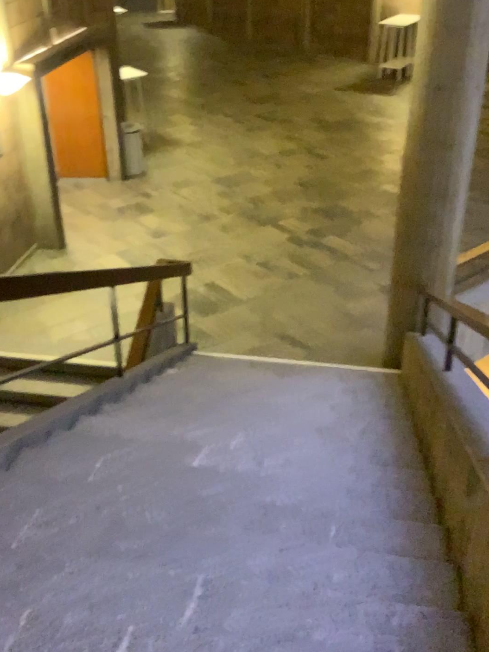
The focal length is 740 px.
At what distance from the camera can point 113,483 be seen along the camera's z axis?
321 centimetres

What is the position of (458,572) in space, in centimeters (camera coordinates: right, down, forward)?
(68, 79, 242)

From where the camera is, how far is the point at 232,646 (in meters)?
2.02

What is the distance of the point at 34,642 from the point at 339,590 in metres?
0.93

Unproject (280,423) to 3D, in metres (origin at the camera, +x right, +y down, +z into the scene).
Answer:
(0.21, 0.57, 4.37)

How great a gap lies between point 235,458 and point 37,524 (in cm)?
120

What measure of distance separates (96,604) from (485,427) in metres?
1.63

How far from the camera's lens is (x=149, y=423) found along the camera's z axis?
4214 millimetres

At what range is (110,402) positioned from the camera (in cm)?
458

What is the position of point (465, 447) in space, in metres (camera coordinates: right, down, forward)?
(0.79, 0.43, 2.68)

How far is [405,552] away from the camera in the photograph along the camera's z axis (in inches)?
106

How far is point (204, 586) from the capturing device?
234cm

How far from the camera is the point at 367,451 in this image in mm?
3905

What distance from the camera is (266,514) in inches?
117

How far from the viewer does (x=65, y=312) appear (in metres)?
4.12

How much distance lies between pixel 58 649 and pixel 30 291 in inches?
66.2
